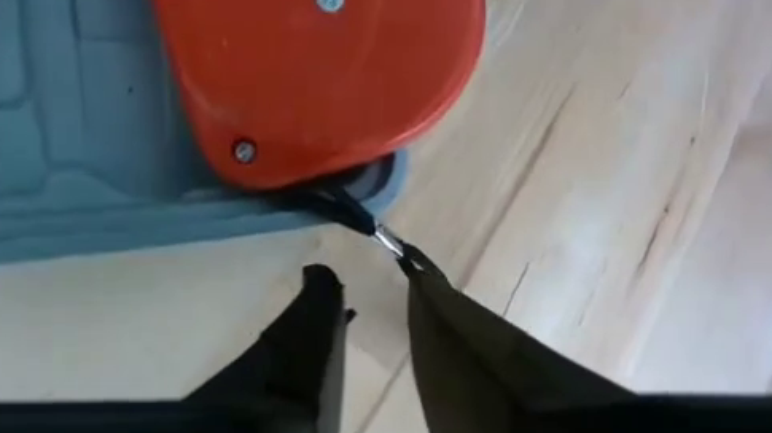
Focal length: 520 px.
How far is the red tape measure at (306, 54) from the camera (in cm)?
8.0
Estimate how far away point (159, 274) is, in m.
0.11
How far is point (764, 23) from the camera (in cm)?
23.5
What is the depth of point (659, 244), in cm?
19.4
